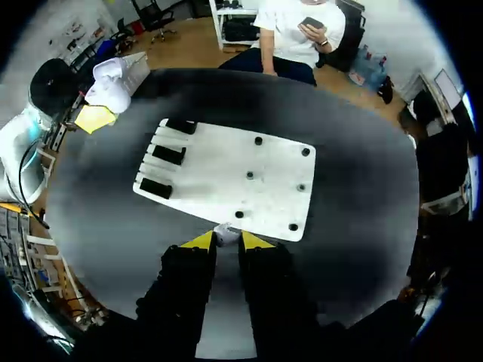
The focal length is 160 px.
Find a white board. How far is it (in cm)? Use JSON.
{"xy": [213, 188], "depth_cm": 24.3}
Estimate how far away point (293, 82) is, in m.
0.306
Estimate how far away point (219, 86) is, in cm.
31.8
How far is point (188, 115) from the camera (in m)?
0.300
